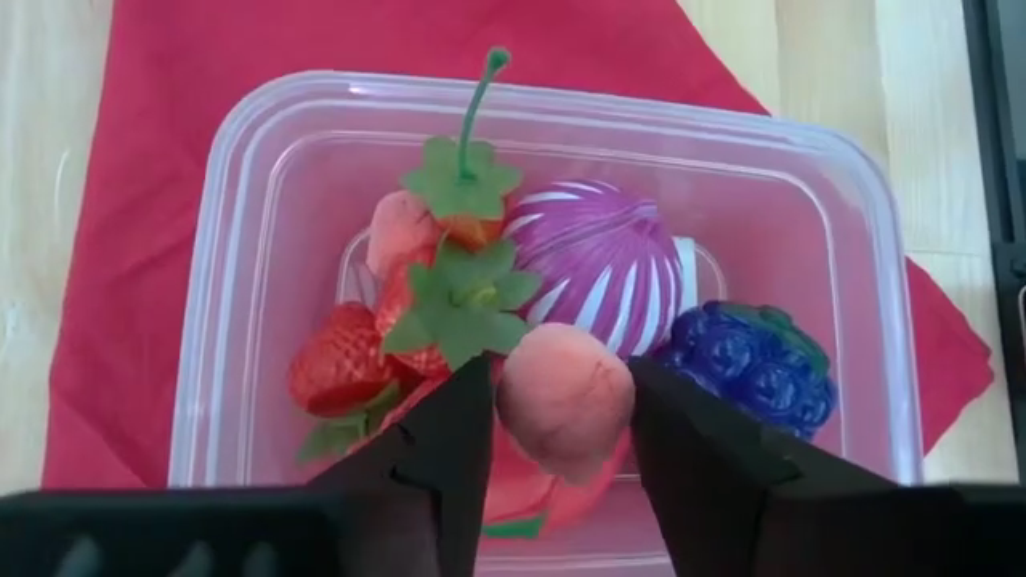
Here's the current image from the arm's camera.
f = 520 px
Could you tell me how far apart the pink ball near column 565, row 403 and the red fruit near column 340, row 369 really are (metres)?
0.06 m
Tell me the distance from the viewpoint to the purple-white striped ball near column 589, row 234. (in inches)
5 in
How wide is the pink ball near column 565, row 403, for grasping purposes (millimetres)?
25 mm
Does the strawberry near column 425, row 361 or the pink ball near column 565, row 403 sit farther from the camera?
the strawberry
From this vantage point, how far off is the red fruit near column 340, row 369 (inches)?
5 in
